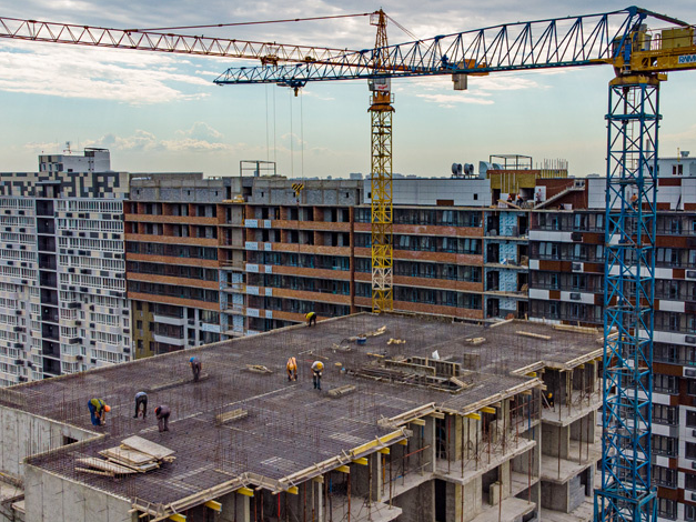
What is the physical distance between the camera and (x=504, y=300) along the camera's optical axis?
243ft

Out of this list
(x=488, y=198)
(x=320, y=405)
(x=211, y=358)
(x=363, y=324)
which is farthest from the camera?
(x=488, y=198)

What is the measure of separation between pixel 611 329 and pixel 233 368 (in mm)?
29581

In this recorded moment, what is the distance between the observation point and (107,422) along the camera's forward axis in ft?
117

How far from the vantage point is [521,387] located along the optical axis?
39.8 m

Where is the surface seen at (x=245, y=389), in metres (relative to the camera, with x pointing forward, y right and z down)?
(41.10, -5.56, 7.04)

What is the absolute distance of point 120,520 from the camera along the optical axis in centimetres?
2639

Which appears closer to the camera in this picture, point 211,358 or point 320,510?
point 320,510

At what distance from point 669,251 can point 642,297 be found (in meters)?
5.12

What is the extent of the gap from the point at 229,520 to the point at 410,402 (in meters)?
11.9

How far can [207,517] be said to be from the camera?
30067 millimetres

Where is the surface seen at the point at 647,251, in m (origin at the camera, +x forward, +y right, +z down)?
(59.89, 25.23, -0.78)

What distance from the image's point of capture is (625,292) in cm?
6117

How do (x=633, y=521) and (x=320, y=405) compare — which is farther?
(x=633, y=521)

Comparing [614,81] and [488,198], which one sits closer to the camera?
[614,81]

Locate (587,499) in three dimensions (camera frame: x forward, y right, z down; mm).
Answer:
(52241, 17405, 17302)

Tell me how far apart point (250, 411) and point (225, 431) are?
10.4ft

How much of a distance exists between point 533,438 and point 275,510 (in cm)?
2029

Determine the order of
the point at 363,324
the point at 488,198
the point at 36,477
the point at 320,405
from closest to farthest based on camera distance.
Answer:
the point at 36,477
the point at 320,405
the point at 363,324
the point at 488,198

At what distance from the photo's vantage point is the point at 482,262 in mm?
74650

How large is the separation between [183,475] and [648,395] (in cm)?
3869

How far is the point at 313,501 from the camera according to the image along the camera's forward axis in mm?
30397

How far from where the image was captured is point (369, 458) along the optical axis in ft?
106
